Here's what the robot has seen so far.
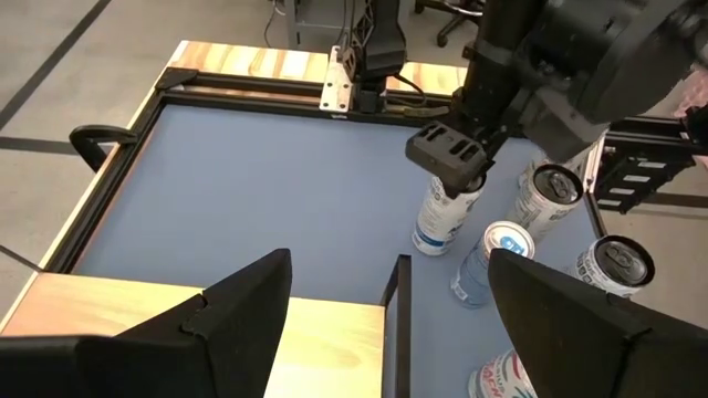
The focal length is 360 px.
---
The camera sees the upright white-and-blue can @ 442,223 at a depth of 0.446 metres.
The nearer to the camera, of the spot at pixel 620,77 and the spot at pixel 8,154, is the spot at pixel 620,77.
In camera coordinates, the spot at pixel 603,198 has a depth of 0.786 metres.
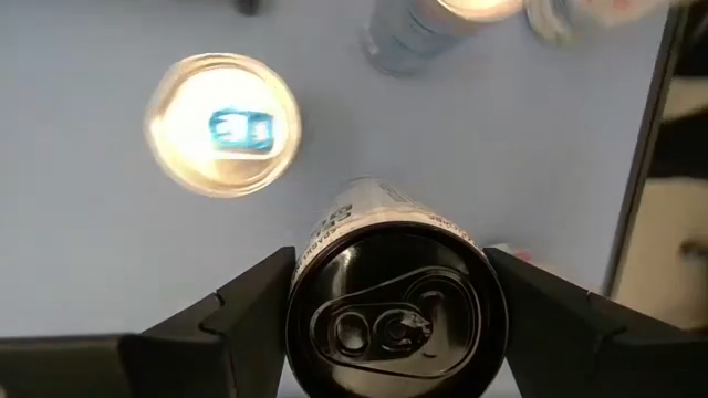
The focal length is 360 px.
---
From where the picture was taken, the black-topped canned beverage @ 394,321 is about 0.085 metres away.
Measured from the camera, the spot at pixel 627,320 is 0.063 metres away.
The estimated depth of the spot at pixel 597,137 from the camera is 0.300 metres.
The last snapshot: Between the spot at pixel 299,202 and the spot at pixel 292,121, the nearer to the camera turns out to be the spot at pixel 292,121.
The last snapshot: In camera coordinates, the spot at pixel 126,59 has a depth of 0.231 metres.
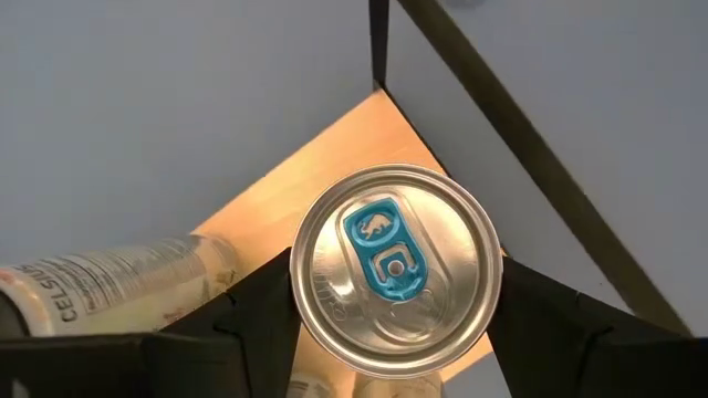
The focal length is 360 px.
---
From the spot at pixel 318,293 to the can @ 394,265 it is 0.020 metres.
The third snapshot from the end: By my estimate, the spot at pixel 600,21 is 0.219 metres from the camera.
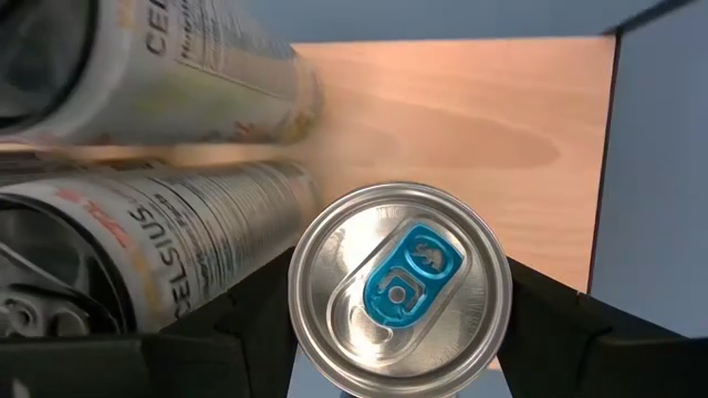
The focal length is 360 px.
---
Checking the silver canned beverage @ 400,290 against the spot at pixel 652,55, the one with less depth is the silver canned beverage @ 400,290.
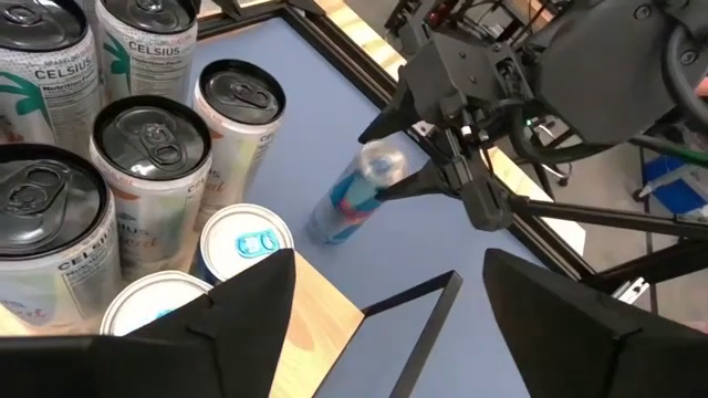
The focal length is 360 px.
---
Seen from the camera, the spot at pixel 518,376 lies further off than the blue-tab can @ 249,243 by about 0.284 metres.
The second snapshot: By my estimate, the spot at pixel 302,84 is 0.255 metres from the camera.
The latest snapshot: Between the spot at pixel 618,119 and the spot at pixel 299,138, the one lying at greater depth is the spot at pixel 299,138.
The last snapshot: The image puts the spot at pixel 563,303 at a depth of 0.071 metres.
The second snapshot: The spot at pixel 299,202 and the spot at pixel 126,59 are 0.147 metres apart.
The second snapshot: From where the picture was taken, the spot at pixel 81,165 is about 0.236 metres away.
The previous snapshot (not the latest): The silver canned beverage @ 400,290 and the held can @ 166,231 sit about 0.058 metres from each other.
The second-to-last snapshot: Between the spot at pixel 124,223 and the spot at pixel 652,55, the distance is 0.343 metres.
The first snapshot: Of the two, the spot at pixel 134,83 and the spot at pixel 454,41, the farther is the spot at pixel 454,41.
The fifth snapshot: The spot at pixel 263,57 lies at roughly 0.551 metres from the camera.
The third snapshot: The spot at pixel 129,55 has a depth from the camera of 0.345 metres.
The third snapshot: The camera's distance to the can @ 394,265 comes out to 0.091 metres.
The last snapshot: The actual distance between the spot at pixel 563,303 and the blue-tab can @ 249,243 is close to 0.168 metres.
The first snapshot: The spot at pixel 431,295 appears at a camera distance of 0.486 metres.
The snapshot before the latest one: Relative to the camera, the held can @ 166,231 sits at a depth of 0.087 metres.
